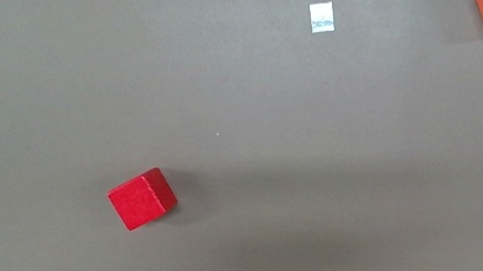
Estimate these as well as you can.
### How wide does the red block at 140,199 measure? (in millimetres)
A gripper closing on the red block at 140,199 needs an opening of about 62 mm.

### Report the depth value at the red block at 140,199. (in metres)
From the viewpoint of this photo, the red block at 140,199 is 0.515 m away.

